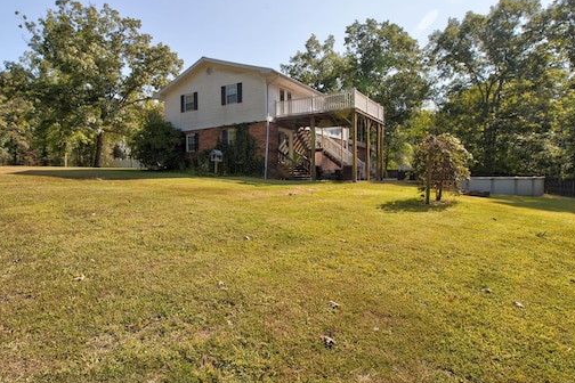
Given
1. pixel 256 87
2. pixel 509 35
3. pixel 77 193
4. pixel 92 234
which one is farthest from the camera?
pixel 509 35

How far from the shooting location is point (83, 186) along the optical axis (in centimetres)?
932

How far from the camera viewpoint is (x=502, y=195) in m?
15.5

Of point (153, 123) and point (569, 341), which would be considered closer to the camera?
point (569, 341)

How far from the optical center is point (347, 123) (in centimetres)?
1819

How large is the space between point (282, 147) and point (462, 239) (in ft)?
46.3

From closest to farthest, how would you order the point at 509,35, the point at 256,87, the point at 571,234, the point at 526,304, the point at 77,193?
1. the point at 526,304
2. the point at 571,234
3. the point at 77,193
4. the point at 256,87
5. the point at 509,35

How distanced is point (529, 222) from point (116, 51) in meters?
27.6

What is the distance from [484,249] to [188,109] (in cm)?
1917

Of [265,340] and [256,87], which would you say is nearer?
[265,340]

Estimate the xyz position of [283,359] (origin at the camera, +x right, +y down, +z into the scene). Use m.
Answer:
(-0.04, 1.26, 2.39)

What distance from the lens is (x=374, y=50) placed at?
98.7 feet

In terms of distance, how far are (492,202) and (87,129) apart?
23724 millimetres

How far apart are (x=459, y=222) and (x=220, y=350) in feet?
19.4

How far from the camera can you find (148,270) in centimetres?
363

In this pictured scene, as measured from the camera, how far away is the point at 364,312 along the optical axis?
121 inches

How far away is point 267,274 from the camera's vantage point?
12.3 feet

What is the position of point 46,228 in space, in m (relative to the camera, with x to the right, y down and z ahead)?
(-3.78, 0.58, 4.79)

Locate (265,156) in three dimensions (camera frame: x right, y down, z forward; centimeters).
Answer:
(-125, -189, 1730)

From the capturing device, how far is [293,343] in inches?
101

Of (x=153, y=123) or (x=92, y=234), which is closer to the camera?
(x=92, y=234)

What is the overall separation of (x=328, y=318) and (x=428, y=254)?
2.41 meters

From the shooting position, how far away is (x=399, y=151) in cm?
3543
